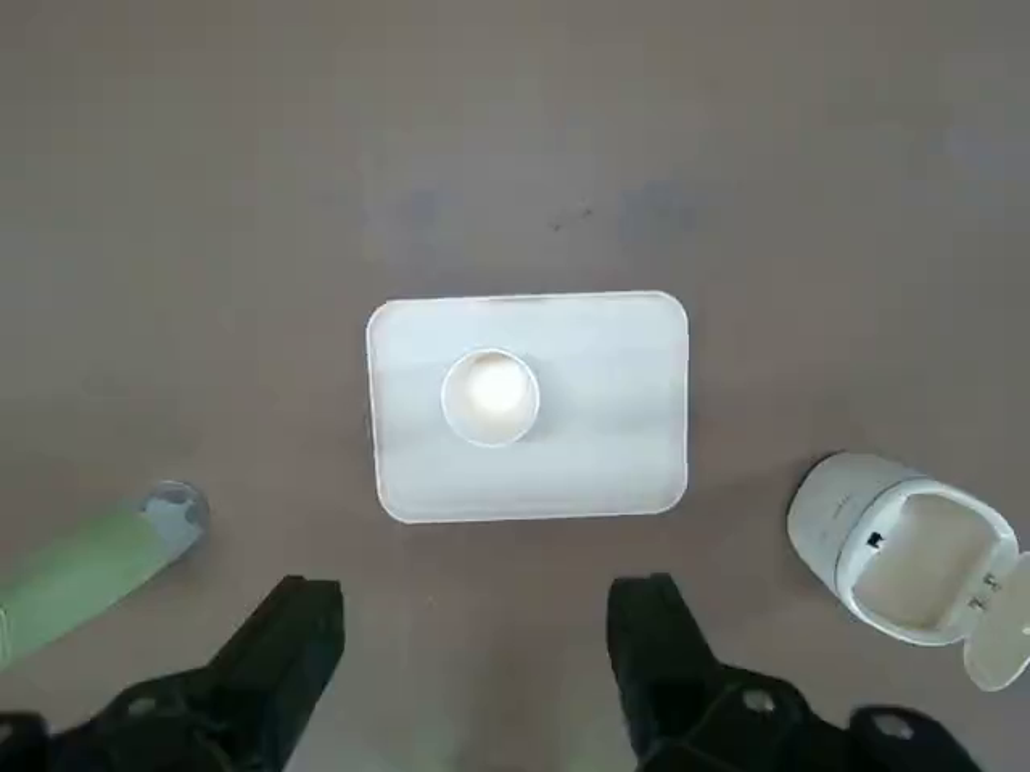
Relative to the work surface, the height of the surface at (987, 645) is 15 centimeters.
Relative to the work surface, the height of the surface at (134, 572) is 10 centimeters.
